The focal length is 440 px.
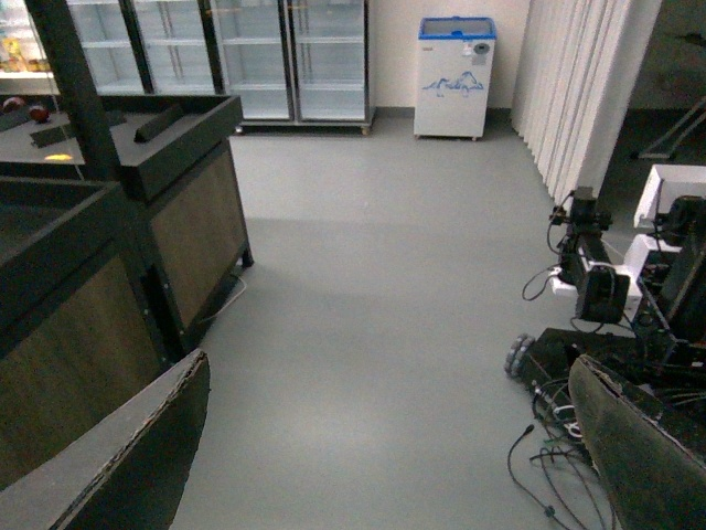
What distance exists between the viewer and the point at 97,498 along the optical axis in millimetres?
63

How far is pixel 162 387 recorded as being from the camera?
0.274 ft

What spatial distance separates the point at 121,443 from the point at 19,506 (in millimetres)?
14

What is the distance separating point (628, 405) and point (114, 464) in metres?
0.089

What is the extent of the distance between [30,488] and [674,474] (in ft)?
0.327

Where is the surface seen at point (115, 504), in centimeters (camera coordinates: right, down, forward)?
(-3.7, 3.6, 6.7)

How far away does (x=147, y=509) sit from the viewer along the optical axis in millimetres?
76

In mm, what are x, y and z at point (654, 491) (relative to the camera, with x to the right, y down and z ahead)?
(53, 39, 76)

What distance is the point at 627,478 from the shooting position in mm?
83

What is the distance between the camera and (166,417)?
79 millimetres

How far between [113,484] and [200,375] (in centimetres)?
2.9

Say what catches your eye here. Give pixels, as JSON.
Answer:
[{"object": "grey floor", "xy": [375, 277]}]

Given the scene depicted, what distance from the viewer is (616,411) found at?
3.32 inches

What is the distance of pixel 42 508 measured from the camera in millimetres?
58

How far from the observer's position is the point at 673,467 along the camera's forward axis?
0.237 feet
